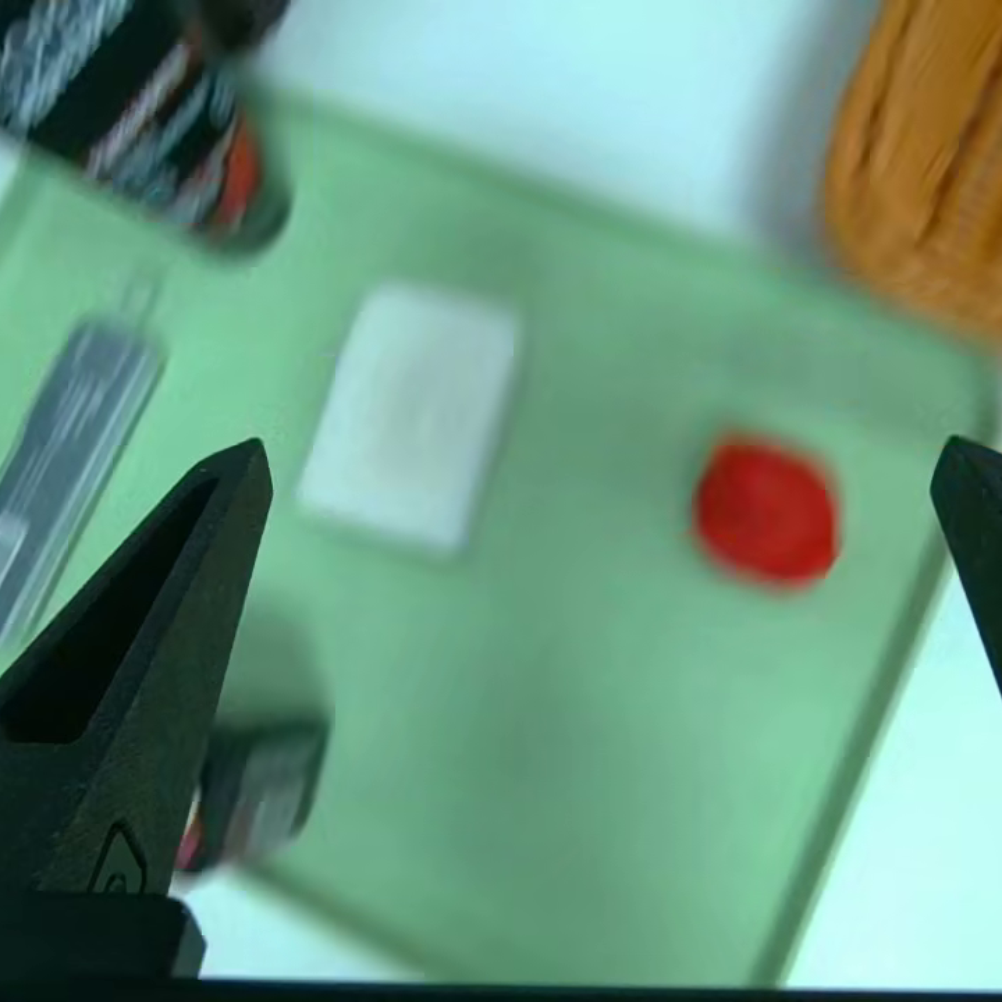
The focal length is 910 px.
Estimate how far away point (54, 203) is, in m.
0.367
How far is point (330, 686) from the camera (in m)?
0.316
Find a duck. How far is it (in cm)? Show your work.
Location: (764, 511)
Opposite edges: (697, 485), (839, 540)
Size in pixels = sqrt((839 - 697)**2 + (540 - 485)**2) = 152 px
Physical size ~ 4.8 cm
Distance from the camera = focal length * physical size / size in pixels = 910 * 4.8 / 152 = 28.7 cm
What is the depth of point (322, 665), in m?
0.317
